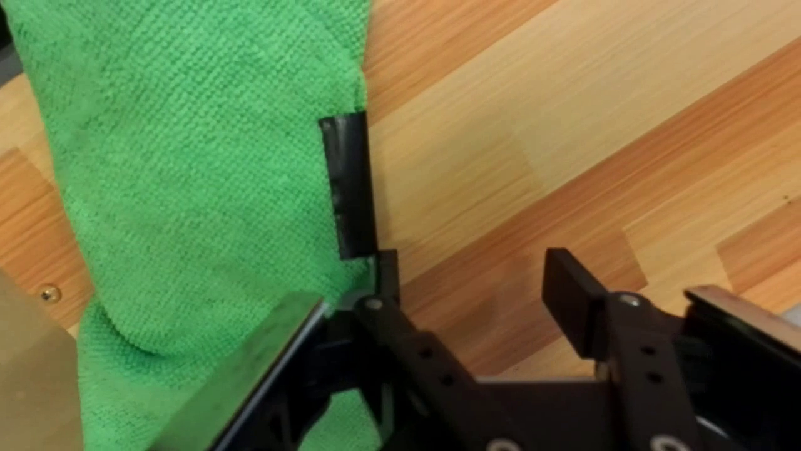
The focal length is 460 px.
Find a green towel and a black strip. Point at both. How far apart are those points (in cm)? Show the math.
Green towel: at (188, 86), depth ≈ 13.7 cm
Black strip: at (343, 127), depth ≈ 14.9 cm
Difference across the image ≈ 4.6 cm
Depth difference = 14.9 − 13.7 = 1.2 cm
Straight-line distance = √(difference across the image² + depth difference²) = √(4.6² + 1.2²) = 4.8 cm
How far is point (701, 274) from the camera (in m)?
0.190
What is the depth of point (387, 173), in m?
0.170
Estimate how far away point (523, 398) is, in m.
0.091
